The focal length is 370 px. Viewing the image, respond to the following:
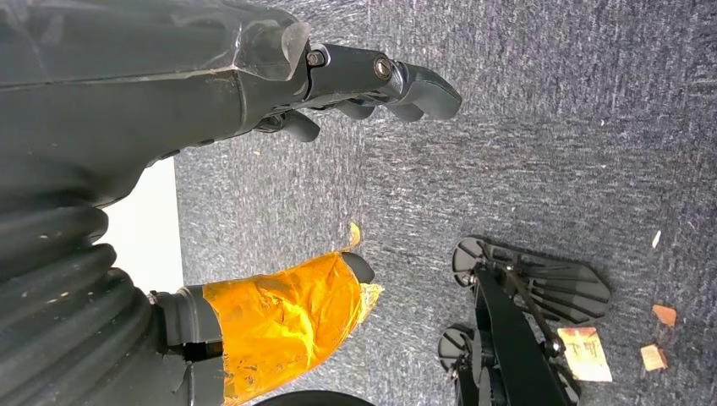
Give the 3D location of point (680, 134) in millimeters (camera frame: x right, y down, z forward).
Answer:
(296, -61, 333)

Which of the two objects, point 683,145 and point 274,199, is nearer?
point 683,145

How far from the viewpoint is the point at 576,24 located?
0.370 m

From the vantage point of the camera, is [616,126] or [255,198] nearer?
[616,126]

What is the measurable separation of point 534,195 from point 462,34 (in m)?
0.212

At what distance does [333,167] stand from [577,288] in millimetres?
373

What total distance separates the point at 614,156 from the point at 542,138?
0.071m

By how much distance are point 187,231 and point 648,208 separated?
0.900m

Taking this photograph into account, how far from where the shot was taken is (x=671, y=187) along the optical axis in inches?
13.44

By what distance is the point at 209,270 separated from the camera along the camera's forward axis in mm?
862

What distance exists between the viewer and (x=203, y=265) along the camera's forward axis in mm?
873

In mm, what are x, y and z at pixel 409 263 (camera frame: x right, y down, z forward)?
(73, 91, 527)

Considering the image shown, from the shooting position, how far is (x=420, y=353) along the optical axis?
535 mm

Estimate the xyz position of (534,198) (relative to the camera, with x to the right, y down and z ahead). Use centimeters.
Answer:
(20.0, -0.2, 41.4)

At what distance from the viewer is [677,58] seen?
32.8 centimetres

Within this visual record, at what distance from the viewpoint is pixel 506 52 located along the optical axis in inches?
16.26

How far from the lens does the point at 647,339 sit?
368mm

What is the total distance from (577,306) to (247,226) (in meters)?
0.592

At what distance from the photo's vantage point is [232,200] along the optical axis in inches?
30.26

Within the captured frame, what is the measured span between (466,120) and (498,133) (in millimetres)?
43

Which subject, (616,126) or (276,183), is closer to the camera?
(616,126)
